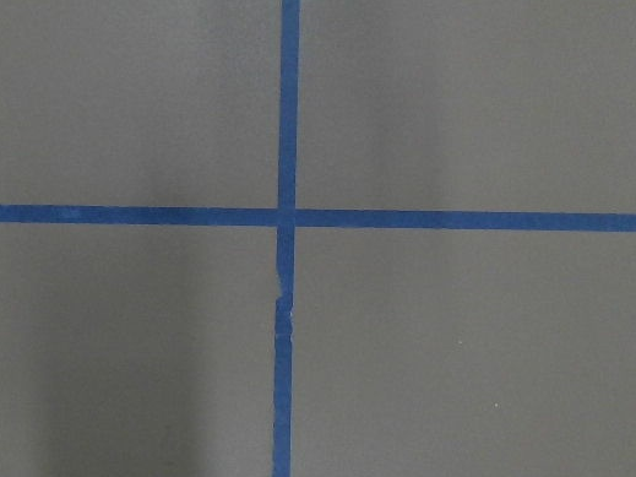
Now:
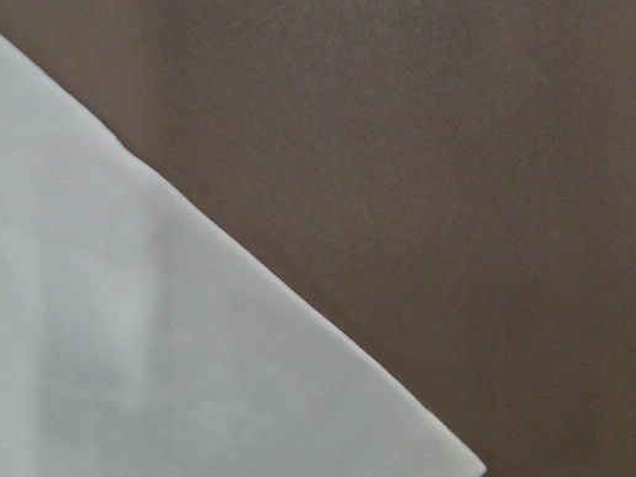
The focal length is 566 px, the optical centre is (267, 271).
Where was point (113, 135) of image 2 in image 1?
out of view
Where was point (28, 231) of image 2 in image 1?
out of view
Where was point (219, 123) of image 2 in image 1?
out of view
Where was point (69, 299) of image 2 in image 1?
out of view
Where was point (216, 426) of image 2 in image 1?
out of view
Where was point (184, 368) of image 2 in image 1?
out of view
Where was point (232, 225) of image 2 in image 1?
out of view
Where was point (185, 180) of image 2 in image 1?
out of view
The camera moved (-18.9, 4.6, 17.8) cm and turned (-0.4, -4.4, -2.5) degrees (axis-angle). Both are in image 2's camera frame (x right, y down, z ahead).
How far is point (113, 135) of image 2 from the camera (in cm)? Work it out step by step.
In image 1: out of view, so can't triangulate
Estimated depth: about 15.8 cm
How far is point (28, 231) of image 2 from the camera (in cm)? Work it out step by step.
In image 1: out of view, so can't triangulate
Estimated depth: about 15.9 cm
